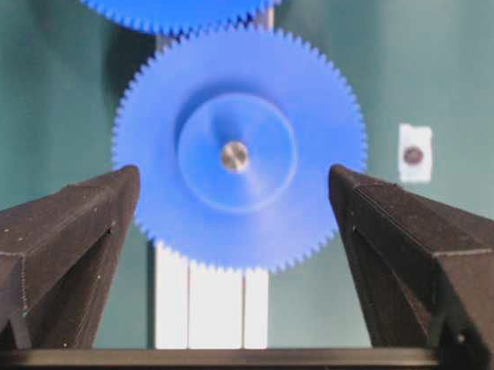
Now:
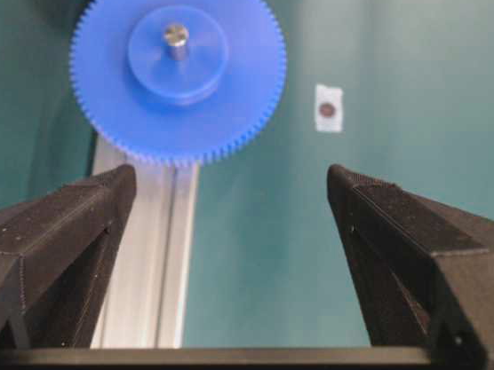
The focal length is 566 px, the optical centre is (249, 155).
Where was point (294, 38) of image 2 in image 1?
[373, 65]
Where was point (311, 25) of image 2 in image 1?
[394, 45]
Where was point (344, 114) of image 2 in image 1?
[433, 160]
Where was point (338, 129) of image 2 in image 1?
[427, 178]
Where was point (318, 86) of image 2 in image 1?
[402, 127]
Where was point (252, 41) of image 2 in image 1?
[326, 123]
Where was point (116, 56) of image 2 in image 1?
[166, 155]
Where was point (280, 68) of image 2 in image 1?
[360, 155]
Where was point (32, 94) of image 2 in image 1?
[78, 157]
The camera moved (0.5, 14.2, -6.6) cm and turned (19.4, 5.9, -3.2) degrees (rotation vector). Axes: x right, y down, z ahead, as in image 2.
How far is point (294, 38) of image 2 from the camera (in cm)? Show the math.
In image 1: (373, 65)
Lens distortion: small
Without the rotation = (373, 65) rotated by (-19.4, -5.9, 3.2) degrees = (312, 264)
Disparity in y = 264 - 38 = 226 px
Pixels from centre = 264 - 155 = 109 px
Depth = (focal length * move down - pixels from centre * move ahead) / disparity = (566 * 14.2 - 109 * (-6.6)) / 226 = (8037.2 - (-719.4)) / 226 = 8756.6 / 226 = 38.7 cm
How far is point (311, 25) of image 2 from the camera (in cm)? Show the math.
In image 1: (394, 45)
Lens distortion: small
Without the rotation = (394, 45) rotated by (-19.4, -5.9, 3.2) degrees = (333, 245)
Disparity in y = 245 - 25 = 220 px
Pixels from centre = 245 - 155 = 90 px
Depth = (focal length * move down - pixels from centre * move ahead) / disparity = (566 * 14.2 - 90 * (-6.6)) / 220 = (8037.2 - (-594)) / 220 = 8631.2 / 220 = 39.2 cm
